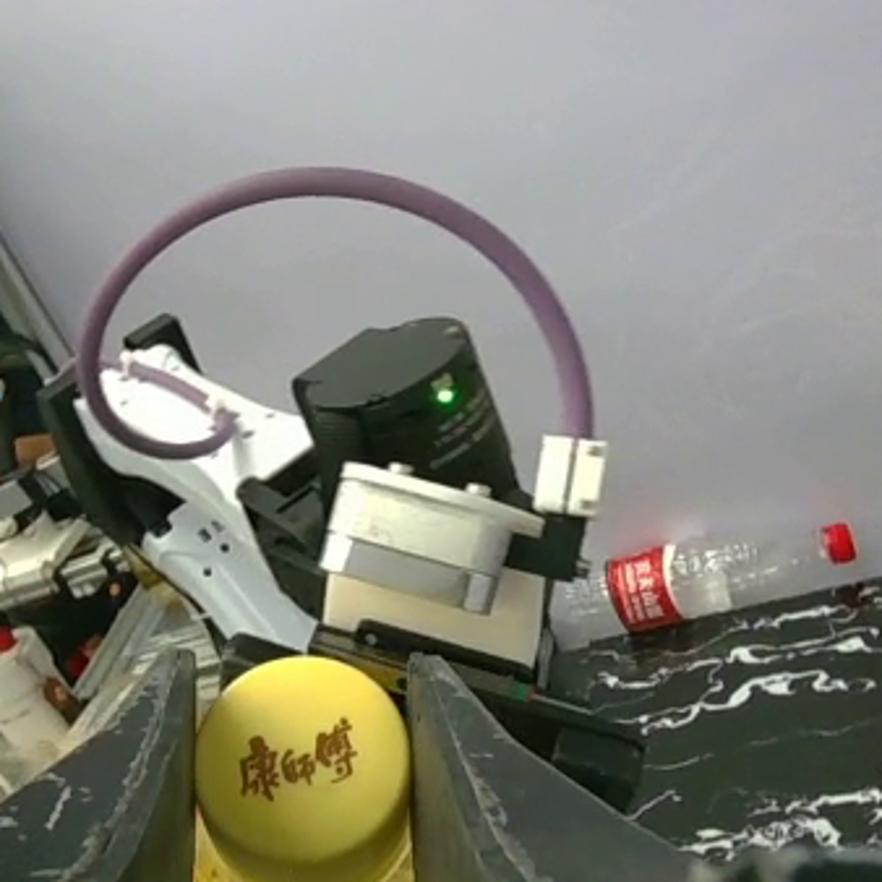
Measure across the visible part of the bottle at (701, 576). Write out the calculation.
Physical size ≈ 6.2 cm
Edge pixels: (693, 540), (711, 613)
Size in the image = √((711 - 693)² + (613 - 540)²) = 75 px
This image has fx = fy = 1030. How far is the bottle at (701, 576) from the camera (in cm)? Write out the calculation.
Distance from the camera = focal length × physical size / size in the image = 1030 × 6.2 / 75 = 85.1 cm
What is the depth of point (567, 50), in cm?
68.8
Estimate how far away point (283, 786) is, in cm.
12.9
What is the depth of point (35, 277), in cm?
87.5
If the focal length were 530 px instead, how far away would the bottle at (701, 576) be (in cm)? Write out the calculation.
Distance from the camera = focal length × physical size / size in the image = 530 × 6.2 / 75 = 43.8 cm
